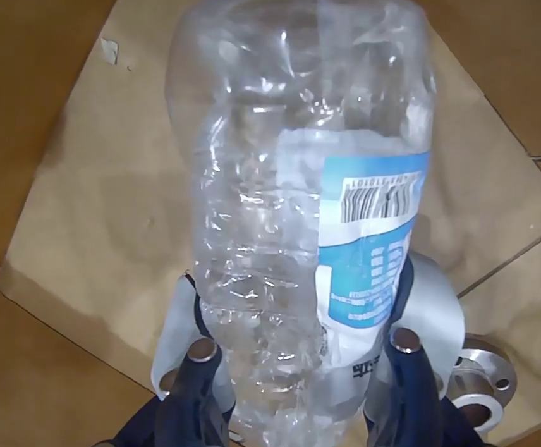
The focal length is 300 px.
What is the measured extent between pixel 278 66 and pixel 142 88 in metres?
0.080

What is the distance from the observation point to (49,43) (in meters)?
0.100

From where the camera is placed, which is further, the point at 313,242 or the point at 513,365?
the point at 513,365

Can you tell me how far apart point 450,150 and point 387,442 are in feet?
0.337

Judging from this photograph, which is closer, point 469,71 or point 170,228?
point 469,71

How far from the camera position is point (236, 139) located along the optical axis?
0.074 m

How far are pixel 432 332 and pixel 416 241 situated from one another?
5.6cm

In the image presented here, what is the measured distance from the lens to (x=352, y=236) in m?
0.073

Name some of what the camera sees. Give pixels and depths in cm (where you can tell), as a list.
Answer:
- crumpled clear plastic bottle (292,176)
- box (41,132): 12.9 cm
- metal flange (483,384): 12.8 cm

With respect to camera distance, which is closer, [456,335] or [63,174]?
[456,335]

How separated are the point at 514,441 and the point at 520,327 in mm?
91

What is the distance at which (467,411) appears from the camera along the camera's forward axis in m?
0.131

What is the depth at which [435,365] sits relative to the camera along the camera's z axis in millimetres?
77

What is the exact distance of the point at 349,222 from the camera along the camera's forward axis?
0.237 feet

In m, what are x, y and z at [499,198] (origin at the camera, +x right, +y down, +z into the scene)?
(0.094, -0.011, 0.115)

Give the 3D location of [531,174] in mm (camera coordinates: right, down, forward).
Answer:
(103, -20, 109)

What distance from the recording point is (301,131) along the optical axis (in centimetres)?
6.8

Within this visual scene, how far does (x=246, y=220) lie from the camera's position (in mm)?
80
